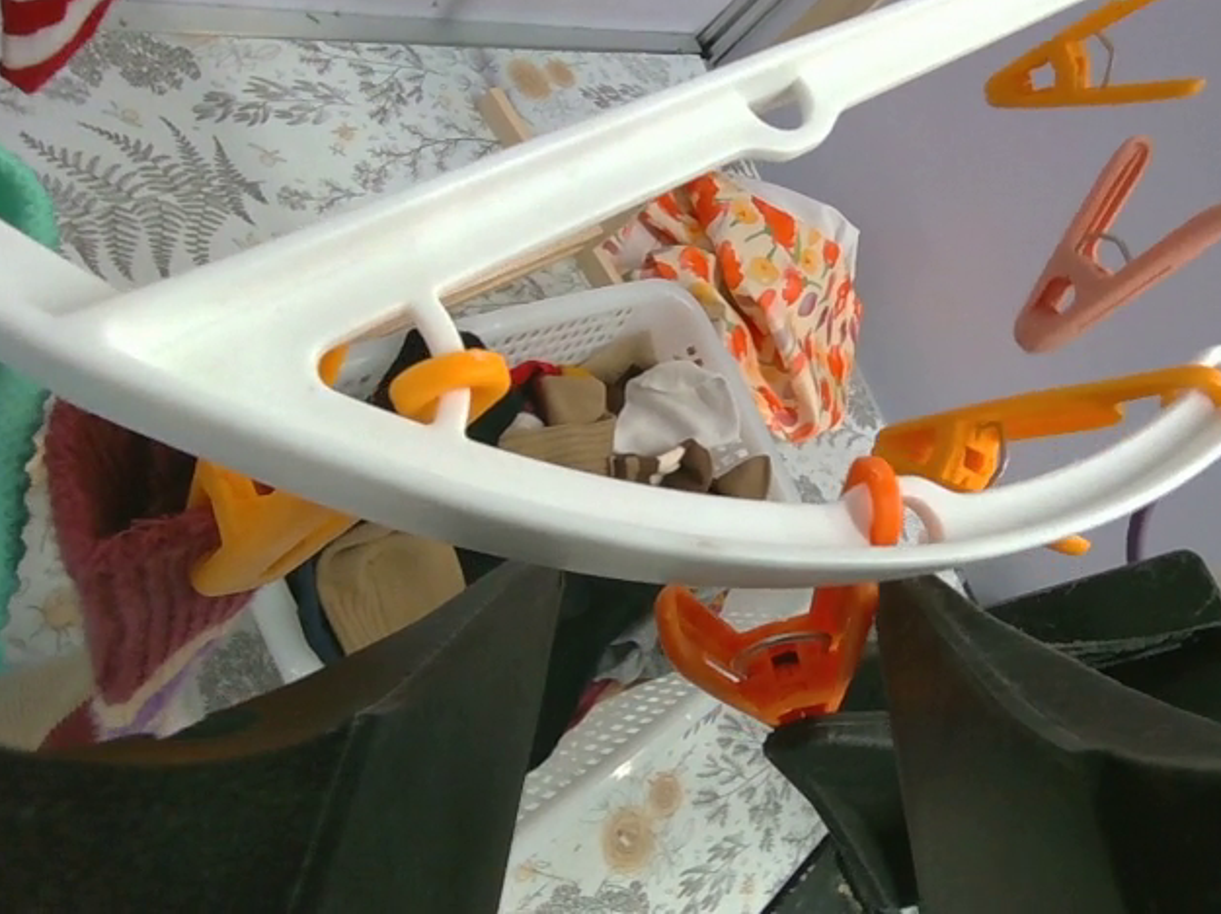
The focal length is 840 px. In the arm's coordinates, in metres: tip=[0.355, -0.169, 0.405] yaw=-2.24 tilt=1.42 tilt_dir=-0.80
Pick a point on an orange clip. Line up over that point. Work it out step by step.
Orange clip: at (775, 651)
Going straight down, the gripper lands at: (715, 560)
Gap right in the picture ≈ 0.015 m
Gap up in the picture ≈ -0.014 m
Picture right, in the arm's axes = (cos(yaw), sin(yaw)) = (cos(-2.24), sin(-2.24)) = (-0.620, -0.784)
Picture up, in the arm's axes = (-sin(yaw), cos(yaw)) = (0.784, -0.620)
Move = gap right × picture right + gap up × picture up = 0.015 × (-0.620, -0.784) + (-0.014) × (0.784, -0.620) = (-0.020, -0.003) m
New position = tip + move = (0.355, -0.169) + (-0.020, -0.003) = (0.335, -0.172) m
Length of the move = √((-0.020)² + (-0.003)²) = 0.02022 m
Lined up before the move (within 0.02 m)? 0.02022 ≥ 0.02, so no
